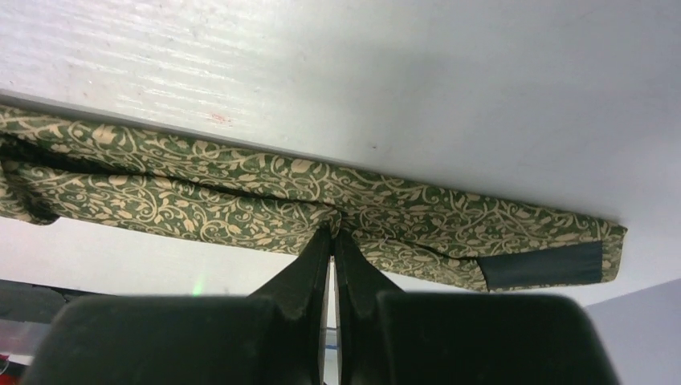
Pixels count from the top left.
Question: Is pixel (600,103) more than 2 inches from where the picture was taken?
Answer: Yes.

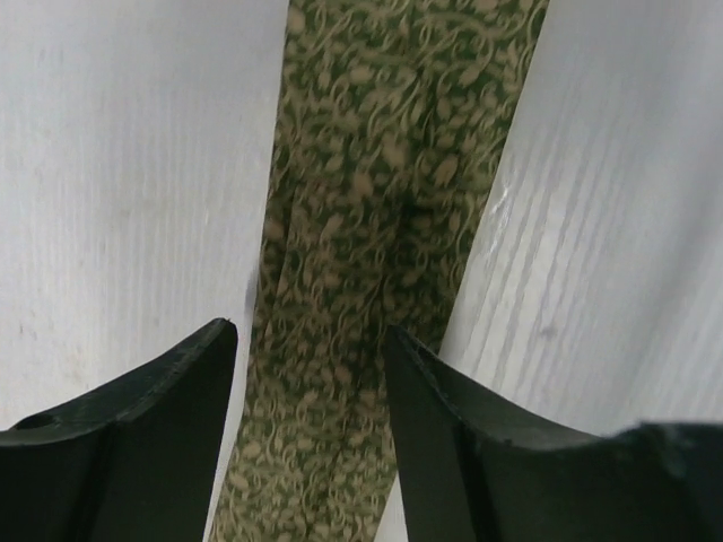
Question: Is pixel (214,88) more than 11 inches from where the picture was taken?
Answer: No.

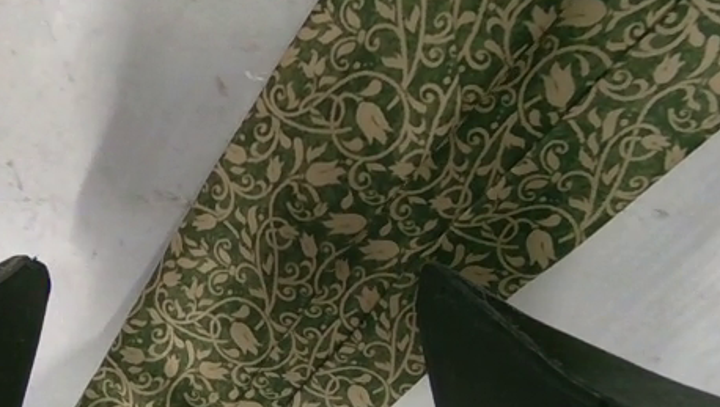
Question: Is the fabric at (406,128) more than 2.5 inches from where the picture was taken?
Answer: Yes.

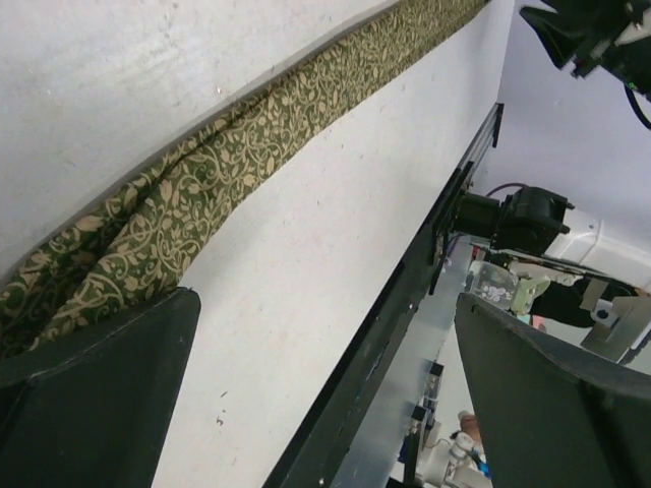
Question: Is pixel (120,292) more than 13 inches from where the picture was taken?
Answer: No.

